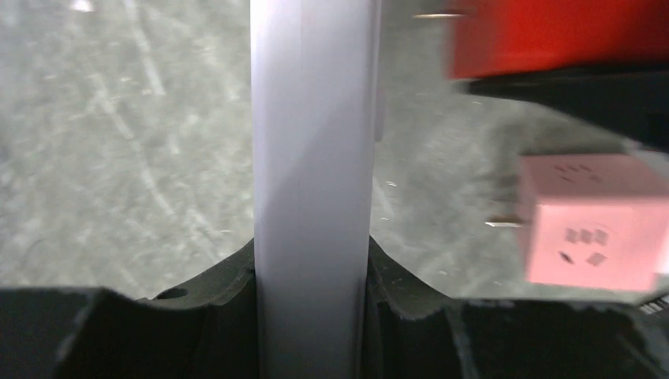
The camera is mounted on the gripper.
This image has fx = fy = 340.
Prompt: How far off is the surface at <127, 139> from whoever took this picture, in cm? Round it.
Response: I'd estimate 26 cm.

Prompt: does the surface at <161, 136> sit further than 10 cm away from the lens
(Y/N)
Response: Y

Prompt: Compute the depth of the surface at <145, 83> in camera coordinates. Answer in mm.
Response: Close to 235 mm.

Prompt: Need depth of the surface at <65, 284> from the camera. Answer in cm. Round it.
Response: Roughly 35 cm.

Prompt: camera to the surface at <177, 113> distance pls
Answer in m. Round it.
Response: Somewhere near 0.24 m.

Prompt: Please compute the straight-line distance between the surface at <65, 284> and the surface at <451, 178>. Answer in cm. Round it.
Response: ~39 cm

